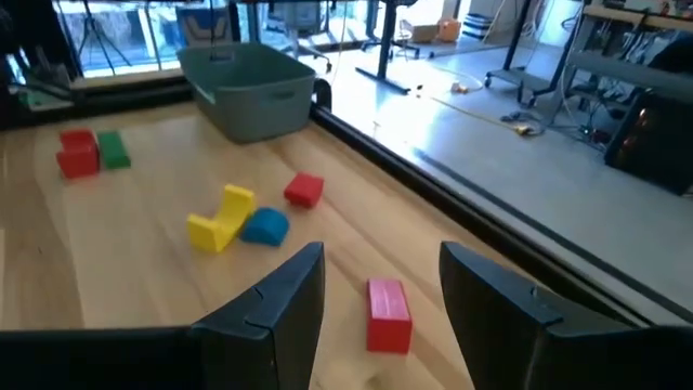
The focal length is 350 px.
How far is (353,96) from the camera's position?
9.592 ft

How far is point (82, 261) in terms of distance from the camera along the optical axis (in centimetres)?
28.9

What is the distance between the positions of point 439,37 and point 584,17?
1.94 metres

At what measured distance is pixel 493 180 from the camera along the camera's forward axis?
81.91 inches

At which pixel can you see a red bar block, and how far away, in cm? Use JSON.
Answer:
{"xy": [387, 314], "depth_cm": 24.7}

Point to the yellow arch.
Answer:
(221, 218)

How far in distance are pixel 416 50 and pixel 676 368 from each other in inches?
168.42

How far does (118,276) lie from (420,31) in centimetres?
437.4

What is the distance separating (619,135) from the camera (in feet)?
7.38

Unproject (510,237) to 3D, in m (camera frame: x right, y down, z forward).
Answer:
(0.149, 0.040, 0.334)

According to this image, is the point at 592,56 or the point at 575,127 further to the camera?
the point at 575,127

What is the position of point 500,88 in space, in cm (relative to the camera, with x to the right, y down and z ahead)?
(141.5, -103.1, 337.5)

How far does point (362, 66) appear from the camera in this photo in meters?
3.49

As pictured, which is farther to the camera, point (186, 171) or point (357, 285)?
point (186, 171)

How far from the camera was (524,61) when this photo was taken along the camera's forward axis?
351.8 centimetres

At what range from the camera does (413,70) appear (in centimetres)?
354.6

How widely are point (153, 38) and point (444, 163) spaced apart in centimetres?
259.5

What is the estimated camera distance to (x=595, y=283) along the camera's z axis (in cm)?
29.3

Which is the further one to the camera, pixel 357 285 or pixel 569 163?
pixel 569 163
